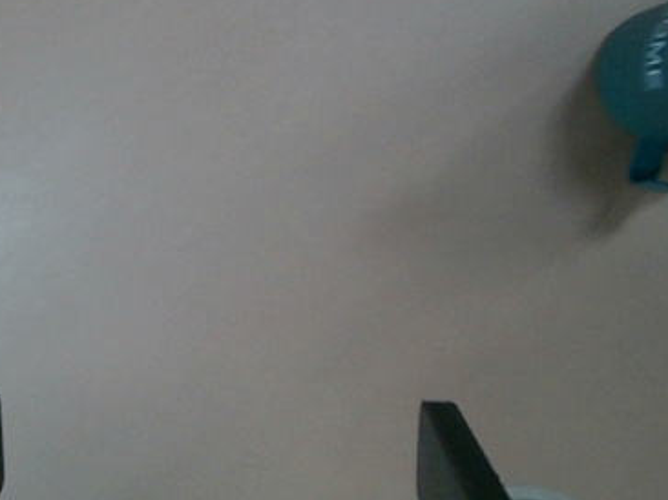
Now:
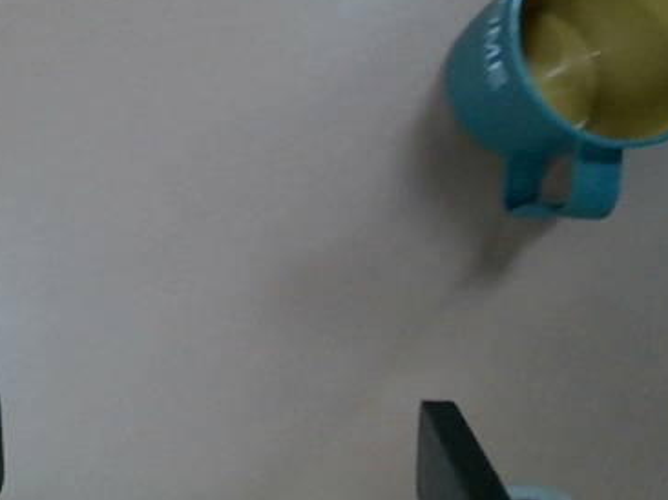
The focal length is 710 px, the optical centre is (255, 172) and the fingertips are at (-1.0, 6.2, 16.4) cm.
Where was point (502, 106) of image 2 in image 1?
[650, 104]
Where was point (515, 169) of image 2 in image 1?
[644, 148]
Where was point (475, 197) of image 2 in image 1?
[602, 164]
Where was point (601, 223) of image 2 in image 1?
out of view
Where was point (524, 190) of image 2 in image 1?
[648, 166]
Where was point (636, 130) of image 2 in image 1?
out of view
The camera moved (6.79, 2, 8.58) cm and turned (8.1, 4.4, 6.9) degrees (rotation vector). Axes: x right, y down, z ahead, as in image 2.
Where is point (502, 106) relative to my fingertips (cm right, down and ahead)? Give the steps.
Same point in image 1: (650, 104)
Lens distortion: small
Corrected for the turn = (650, 104) rotated by (-8.1, -4.4, -6.9) degrees = (574, 163)
Shift in x = 574 - 502 = 72 px
Pixels from centre = 574 - 255 = 319 px
Depth = (focal length * move right - pixels from centre * move ahead) / shift = (710 * 6.79 - 319 * 8.58) / 72 = (4820.9 - 2737.02) / 72 = 2083.88 / 72 = 28.9 cm
Right of the camera = (x - centre x) * depth / focal length = (502 - 255) * 28.9 / 710 = 10.1 cm
Down from the camera = (y - centre y) * depth / focal length = (106 - 172) * 28.9 / 710 = -2.7 cm
Offset = (right, down, depth) - fingertips = (10.1, -2.7, 28.9) - (-1.0, 6.2, 16.4) = (11.1, -8.9, 12.5) cm
Between the fingers? no
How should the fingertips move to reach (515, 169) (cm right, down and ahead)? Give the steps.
Same point in image 1: (644, 148)
Lens distortion: small
Corrected for the turn = (644, 148) rotated by (-8.1, -4.4, -6.9) degrees = (577, 206)
Shift in x = 577 - 515 = 62 px
Pixels from centre = 577 - 255 = 322 px
Depth = (focal length * move right - pixels from centre * move ahead) / shift = (710 * 6.79 - 322 * 8.58) / 62 = (4820.9 - 2762.76) / 62 = 2058.14 / 62 = 33.2 cm
Right of the camera = (x - centre x) * depth / focal length = (515 - 255) * 33.2 / 710 = 12.2 cm
Down from the camera = (y - centre y) * depth / focal length = (169 - 172) * 33.2 / 710 = -0.1 cm
Offset = (right, down, depth) - fingertips = (12.2, -0.1, 33.2) - (-1.0, 6.2, 16.4) = (13.2, -6.3, 16.8) cm
Between the fingers? no
